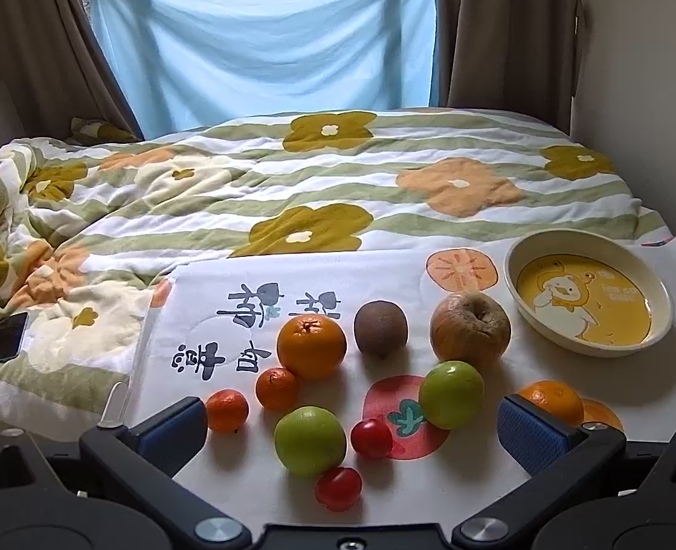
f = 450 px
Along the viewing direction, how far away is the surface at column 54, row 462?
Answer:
0.3 feet
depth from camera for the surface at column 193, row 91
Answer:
5.2 feet
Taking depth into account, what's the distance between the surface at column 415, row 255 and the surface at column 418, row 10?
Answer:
4.4 feet
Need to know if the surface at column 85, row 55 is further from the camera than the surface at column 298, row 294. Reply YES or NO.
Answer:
YES
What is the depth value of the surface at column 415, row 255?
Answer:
1.7 feet
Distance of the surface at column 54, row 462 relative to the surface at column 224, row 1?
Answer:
5.6 feet
